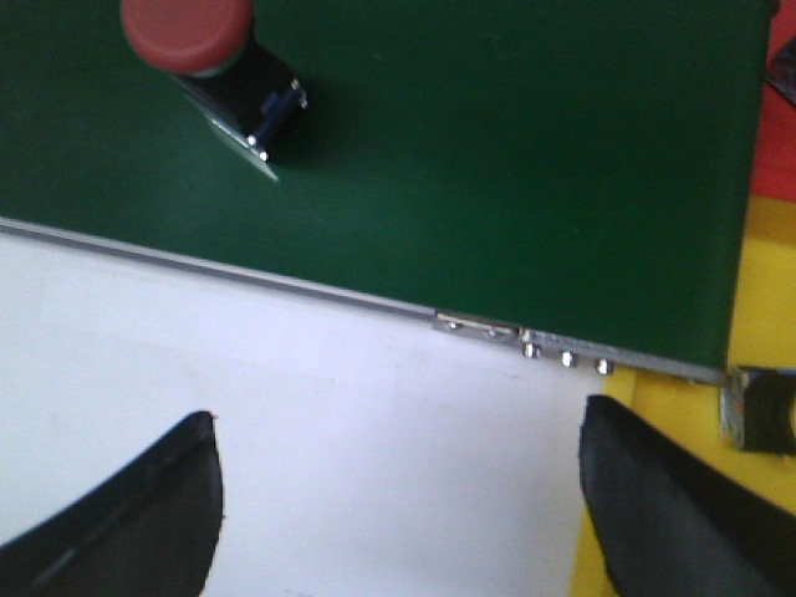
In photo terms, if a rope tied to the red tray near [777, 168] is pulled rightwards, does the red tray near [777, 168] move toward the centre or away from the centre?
Away from the centre
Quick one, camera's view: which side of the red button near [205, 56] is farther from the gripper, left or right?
Left
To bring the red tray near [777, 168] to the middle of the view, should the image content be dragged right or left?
Left
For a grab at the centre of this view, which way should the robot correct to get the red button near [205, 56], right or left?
Left
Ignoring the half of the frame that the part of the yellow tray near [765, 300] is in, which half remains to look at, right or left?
Left
